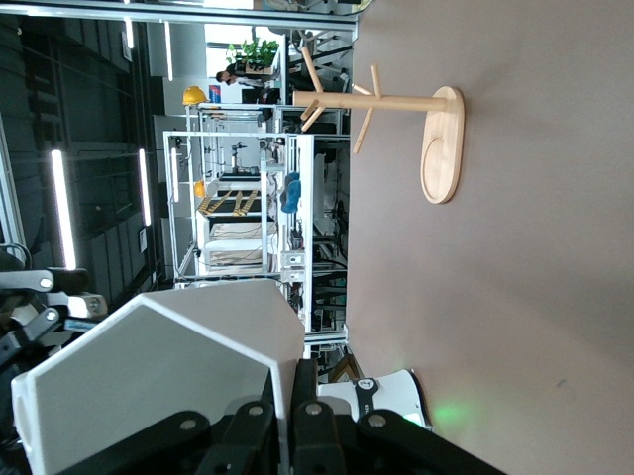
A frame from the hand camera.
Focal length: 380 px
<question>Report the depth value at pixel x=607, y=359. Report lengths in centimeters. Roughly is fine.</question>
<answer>It's about 41 centimeters away.</answer>
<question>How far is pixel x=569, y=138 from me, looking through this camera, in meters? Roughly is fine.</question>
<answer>About 0.45 meters from the camera.</answer>
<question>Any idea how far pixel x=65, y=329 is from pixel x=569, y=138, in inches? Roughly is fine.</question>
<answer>About 22 inches, straight-line.</answer>
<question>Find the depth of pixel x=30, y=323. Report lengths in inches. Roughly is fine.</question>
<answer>I'd say 13 inches.</answer>
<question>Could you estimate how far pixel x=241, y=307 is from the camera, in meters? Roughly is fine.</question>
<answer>About 0.16 meters from the camera.</answer>
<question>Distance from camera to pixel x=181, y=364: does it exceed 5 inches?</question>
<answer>Yes.</answer>
